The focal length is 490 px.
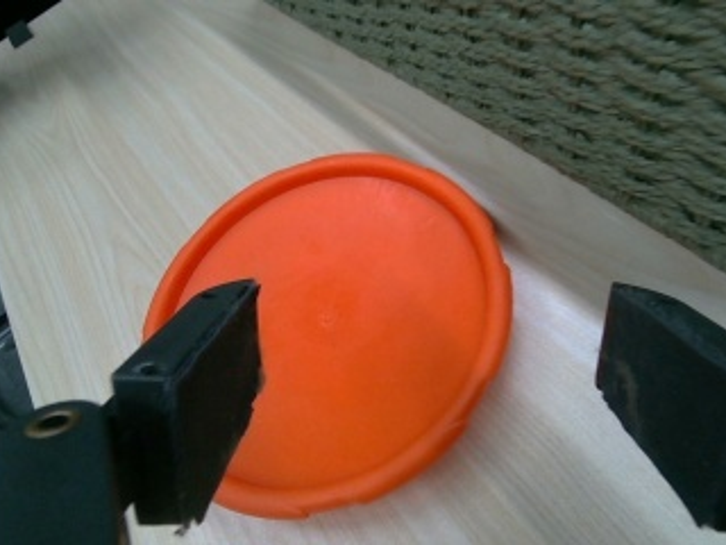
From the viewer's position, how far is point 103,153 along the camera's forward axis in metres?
0.333

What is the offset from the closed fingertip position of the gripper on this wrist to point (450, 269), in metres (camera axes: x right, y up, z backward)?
(0.021, 0.008, -0.076)

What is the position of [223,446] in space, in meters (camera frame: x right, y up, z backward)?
(-0.022, -0.028, -0.080)

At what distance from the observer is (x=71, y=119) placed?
1.214 feet

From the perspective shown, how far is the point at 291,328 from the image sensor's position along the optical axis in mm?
205

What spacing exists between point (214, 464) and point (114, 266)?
0.226 metres

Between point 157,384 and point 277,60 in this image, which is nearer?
point 157,384

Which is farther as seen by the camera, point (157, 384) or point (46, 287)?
point (46, 287)

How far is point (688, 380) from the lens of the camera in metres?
0.071

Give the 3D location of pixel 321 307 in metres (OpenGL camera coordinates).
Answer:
(-0.017, -0.015, -0.206)

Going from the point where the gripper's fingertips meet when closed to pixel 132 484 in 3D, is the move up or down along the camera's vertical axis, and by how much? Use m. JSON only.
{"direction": "down", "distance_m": 0.022}

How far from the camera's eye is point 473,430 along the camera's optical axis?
16.8 cm

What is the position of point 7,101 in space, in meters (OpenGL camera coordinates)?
(-0.295, 0.143, -0.419)

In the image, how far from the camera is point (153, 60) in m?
0.376

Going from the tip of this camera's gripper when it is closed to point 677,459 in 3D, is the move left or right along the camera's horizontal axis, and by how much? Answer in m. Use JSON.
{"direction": "right", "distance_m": 0.036}

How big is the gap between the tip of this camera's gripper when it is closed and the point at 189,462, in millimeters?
60

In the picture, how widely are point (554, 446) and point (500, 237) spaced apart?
8.4 centimetres

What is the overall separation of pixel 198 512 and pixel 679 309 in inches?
3.27

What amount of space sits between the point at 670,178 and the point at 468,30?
0.097 metres

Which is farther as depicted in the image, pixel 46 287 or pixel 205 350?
pixel 46 287

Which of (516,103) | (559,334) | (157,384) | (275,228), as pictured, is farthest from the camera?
(275,228)

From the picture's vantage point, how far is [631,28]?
13.7cm

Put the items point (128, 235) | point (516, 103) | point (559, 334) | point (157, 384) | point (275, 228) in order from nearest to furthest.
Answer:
point (157, 384) → point (559, 334) → point (516, 103) → point (275, 228) → point (128, 235)

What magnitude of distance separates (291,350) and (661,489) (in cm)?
13.4

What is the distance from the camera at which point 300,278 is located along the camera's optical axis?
216 millimetres

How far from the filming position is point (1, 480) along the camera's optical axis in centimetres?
5.4

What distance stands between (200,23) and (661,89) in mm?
348
